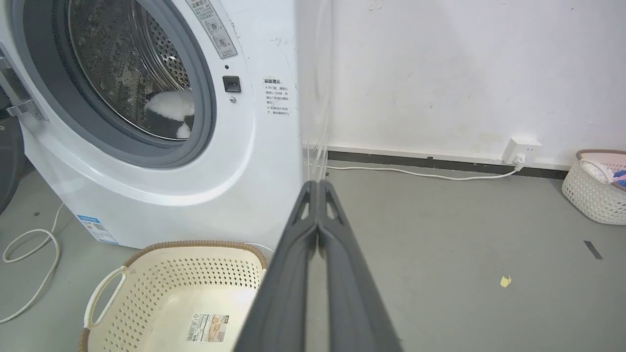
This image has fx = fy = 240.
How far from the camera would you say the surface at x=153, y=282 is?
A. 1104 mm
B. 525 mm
B
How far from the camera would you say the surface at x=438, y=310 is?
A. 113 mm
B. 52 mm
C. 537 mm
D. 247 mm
C
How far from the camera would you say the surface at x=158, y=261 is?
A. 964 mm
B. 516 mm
B
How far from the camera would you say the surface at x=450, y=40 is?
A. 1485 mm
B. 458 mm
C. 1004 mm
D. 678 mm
D
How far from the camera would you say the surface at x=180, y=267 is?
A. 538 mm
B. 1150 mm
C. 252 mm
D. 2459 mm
A
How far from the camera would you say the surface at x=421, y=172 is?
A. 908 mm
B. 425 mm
A
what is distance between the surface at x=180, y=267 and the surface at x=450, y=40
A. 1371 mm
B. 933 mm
B
